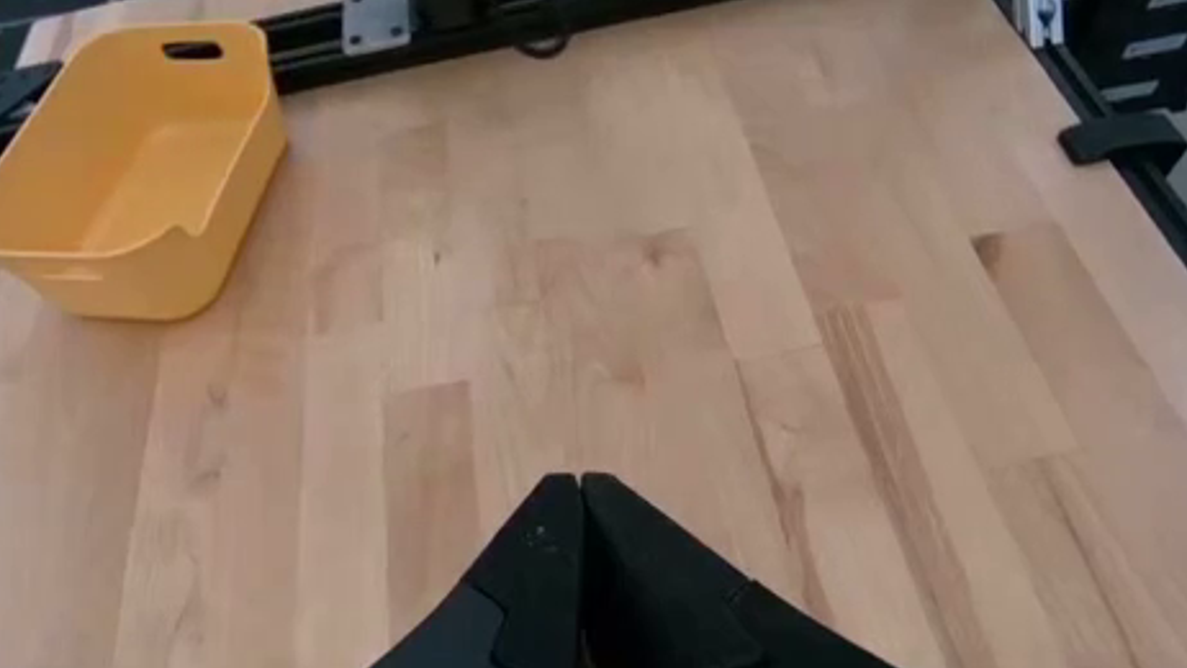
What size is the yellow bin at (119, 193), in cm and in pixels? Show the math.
Real size ≈ 21.4 cm
Opposite edges: (57, 302), (240, 23)
Size in pixels = sqrt((240 - 57)^2 + (302 - 23)^2) = 334 px
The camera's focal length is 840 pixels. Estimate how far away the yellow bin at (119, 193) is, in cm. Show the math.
Distance from the camera = focal length * real size / size in pixels = 840 * 21.4 / 334 = 53.8 cm
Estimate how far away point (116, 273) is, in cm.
46.4
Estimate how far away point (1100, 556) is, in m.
0.346
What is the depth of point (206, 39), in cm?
55.0
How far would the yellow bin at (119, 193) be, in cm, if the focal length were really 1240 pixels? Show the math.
Distance from the camera = focal length * real size / size in pixels = 1240 * 21.4 / 334 = 79.4 cm
